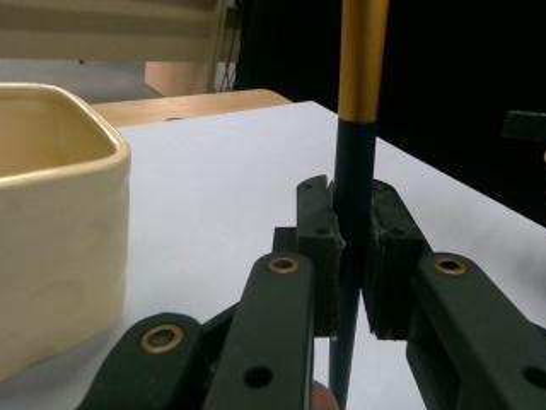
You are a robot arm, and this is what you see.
Question: how far away is point x=244, y=231 from the camera in this shot
Report lengths in m.
Answer: Depth: 0.316 meters.

Question: depth from camera for point x=202, y=257
Report lengths in m.
Answer: The camera is 0.280 meters from point x=202, y=257.

Question: How far apart, point to point, are point x=226, y=72 and the thin brush handle at x=354, y=180 (m)?
Answer: approx 1.930 meters

Question: Give me the depth of the thin brush handle at x=354, y=180. Report lengths in m.
Answer: Somewhere near 0.086 meters.

Question: Is distance camera to point x=40, y=393 smaller than 0.4 meters? (yes/no)
Answer: yes

